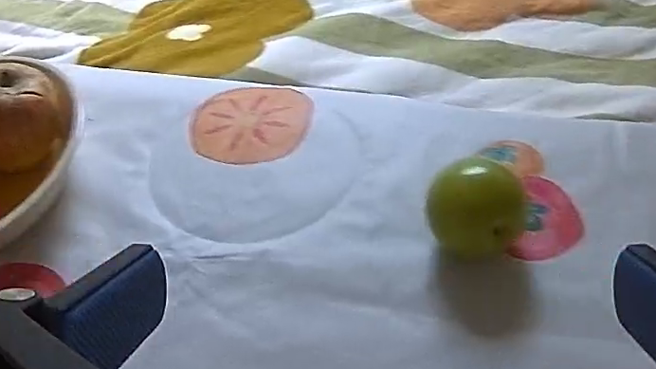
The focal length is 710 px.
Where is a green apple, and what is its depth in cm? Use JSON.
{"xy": [477, 201], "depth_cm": 35.2}
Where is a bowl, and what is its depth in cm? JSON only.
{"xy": [29, 205], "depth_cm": 36.2}
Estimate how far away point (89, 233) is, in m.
0.390
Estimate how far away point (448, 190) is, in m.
0.360
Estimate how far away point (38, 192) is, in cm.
36.9
